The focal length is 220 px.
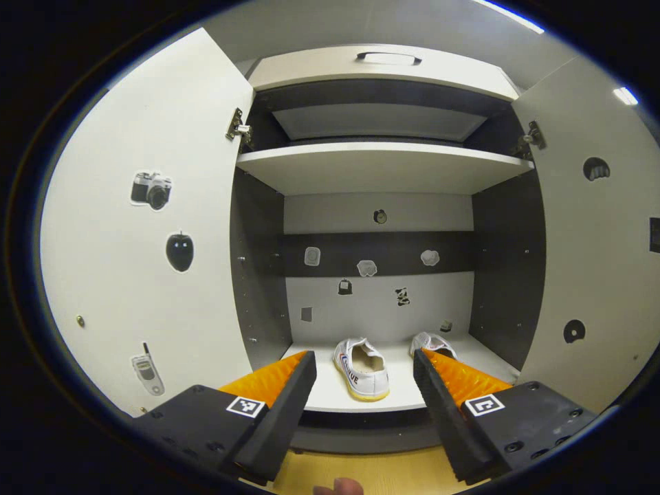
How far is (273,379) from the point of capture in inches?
4.03

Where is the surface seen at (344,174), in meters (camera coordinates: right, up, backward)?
(0.025, 0.159, -0.403)

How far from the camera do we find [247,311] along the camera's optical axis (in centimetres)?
34.0

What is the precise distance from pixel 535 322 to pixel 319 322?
488 mm

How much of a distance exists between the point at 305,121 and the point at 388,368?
0.656m

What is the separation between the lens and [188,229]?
0.195 meters

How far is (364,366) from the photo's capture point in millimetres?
337

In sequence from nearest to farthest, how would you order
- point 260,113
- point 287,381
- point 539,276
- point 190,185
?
point 287,381 < point 190,185 < point 539,276 < point 260,113

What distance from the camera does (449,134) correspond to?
1.466 feet

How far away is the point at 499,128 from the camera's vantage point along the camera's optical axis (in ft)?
0.976

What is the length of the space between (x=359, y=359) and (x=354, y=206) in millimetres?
385

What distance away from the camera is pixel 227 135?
23.9 cm

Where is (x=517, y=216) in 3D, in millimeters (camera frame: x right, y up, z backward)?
(348, 70, -299)

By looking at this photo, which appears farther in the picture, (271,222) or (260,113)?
(271,222)

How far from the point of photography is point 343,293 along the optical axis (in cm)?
52.7

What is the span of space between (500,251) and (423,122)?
38.8 cm

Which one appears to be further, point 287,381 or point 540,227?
point 540,227

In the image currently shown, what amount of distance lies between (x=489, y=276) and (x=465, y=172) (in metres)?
0.271

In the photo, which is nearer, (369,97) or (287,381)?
(287,381)

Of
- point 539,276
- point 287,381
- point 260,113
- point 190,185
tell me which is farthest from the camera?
point 260,113

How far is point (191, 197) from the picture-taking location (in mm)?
196

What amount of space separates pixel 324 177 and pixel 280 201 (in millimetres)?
153

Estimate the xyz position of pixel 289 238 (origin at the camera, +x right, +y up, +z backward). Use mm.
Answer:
(-103, 26, -542)
